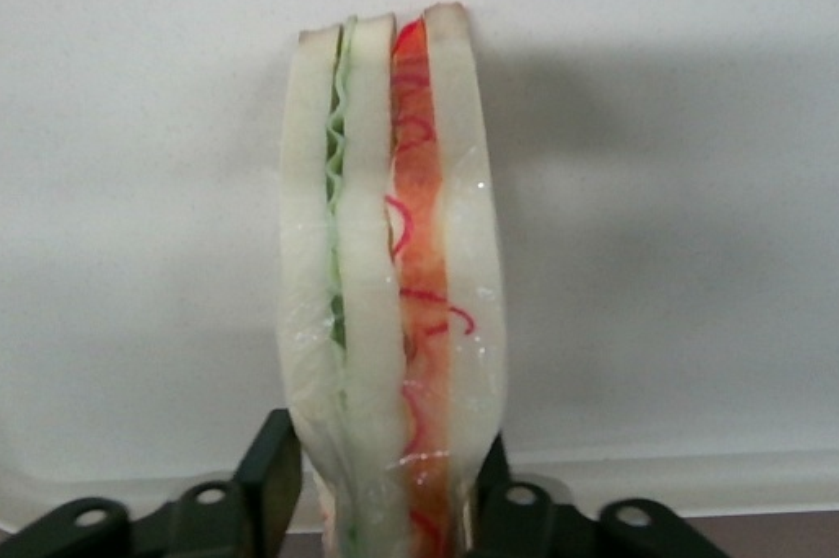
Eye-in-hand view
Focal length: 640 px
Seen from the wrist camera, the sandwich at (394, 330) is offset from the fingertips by 4 millimeters to the right.
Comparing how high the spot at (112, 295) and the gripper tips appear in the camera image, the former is higher.
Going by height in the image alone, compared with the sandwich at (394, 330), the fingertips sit lower.
